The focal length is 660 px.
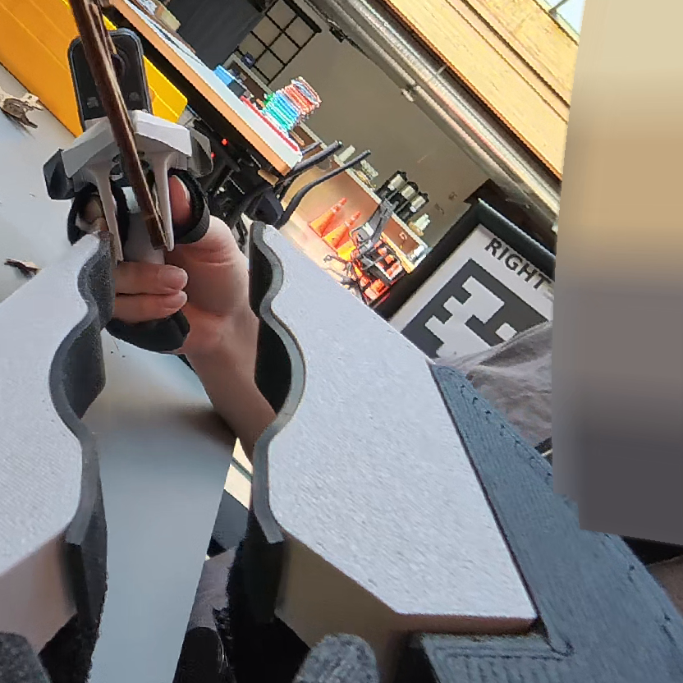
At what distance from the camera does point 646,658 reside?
0.230ft

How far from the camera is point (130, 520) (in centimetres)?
31.0

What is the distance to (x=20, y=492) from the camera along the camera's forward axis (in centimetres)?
7.1

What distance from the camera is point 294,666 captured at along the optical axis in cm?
29.4

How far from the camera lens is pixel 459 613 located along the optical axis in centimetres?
7.0
